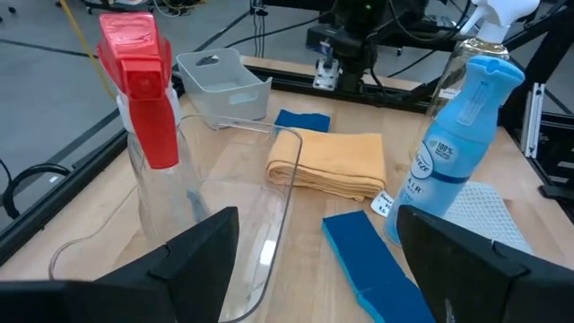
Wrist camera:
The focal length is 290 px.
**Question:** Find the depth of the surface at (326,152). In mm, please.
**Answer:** 473 mm, roughly.

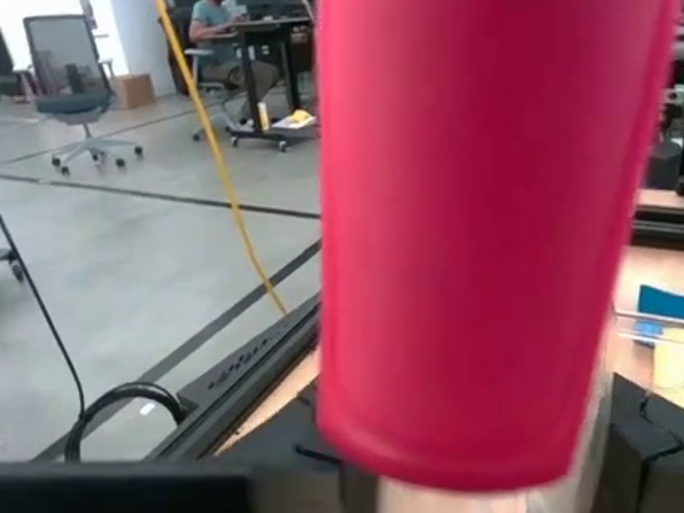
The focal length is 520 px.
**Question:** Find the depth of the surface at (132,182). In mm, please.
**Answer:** 3842 mm, roughly.

